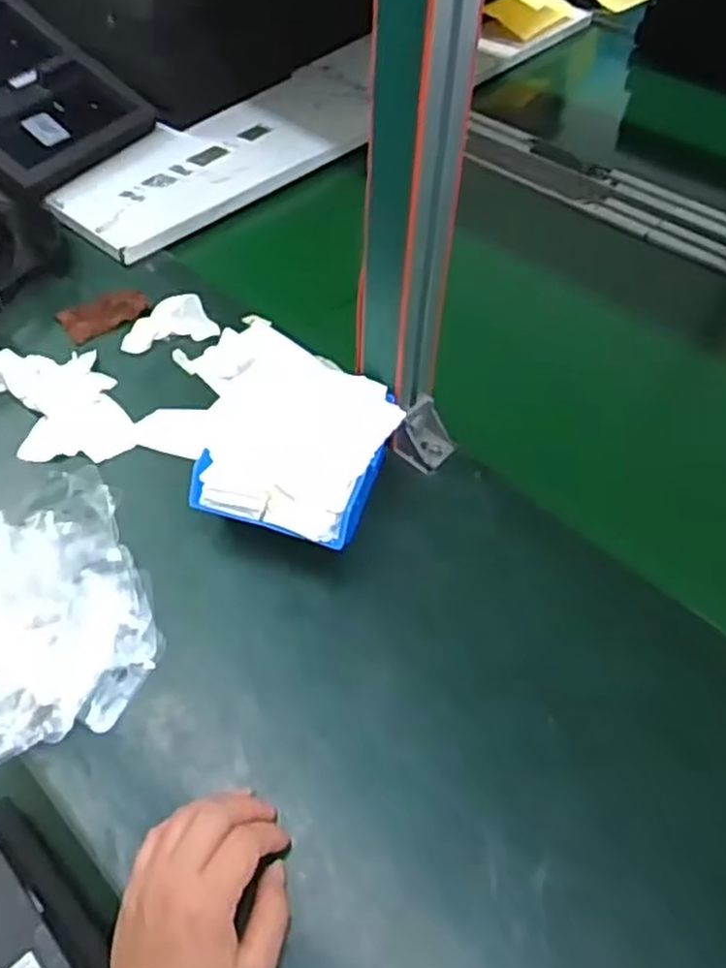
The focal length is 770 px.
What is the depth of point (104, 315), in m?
0.75
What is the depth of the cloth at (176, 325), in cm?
72.6
